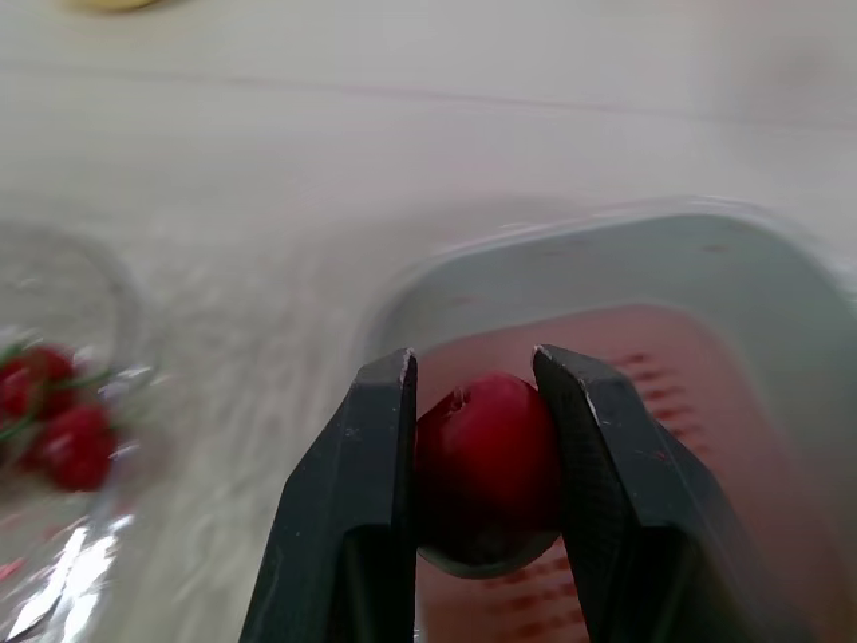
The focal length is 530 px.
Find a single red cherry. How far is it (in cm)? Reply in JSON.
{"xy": [485, 462], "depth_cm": 7.7}
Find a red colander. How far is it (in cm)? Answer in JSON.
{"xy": [676, 389], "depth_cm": 20.1}
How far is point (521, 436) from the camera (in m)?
0.079
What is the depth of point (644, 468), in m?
0.061
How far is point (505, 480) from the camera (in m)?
0.077
